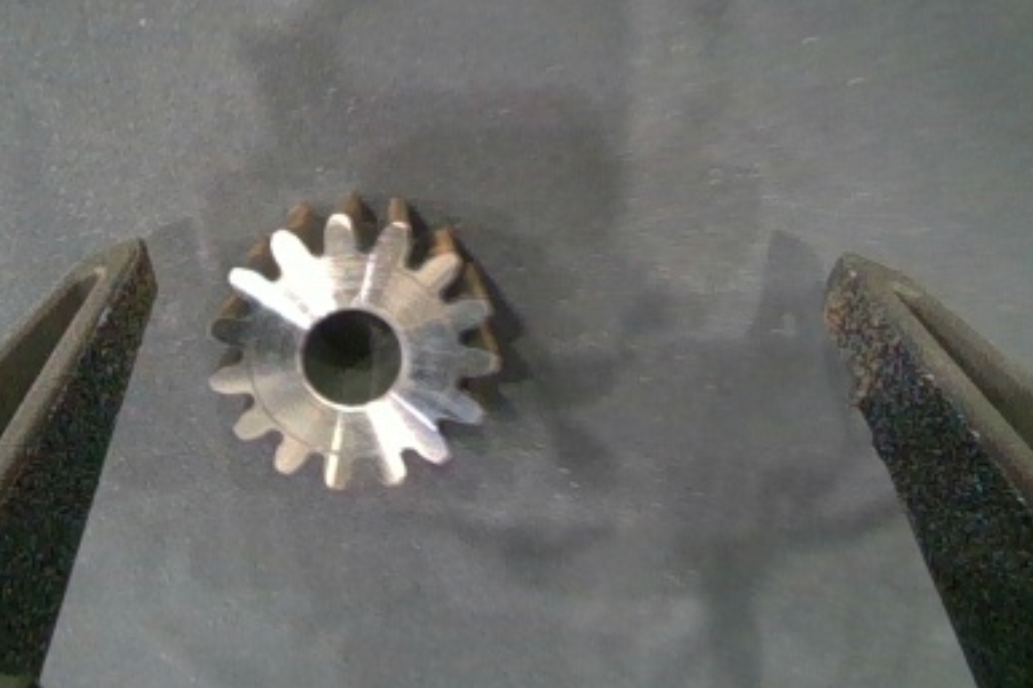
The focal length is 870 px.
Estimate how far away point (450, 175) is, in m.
0.145
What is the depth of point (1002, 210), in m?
0.150
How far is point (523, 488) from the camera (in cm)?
16.2
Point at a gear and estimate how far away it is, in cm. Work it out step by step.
Location: (349, 322)
Edges: (281, 437), (448, 234)
Span in the image = √((448 − 281)² + (437 − 234)²) = 263 px
True span ≈ 3.9 cm
Depth = focal length × true span ÷ span in the image = 870 × 3.9 ÷ 263 = 12.9 cm
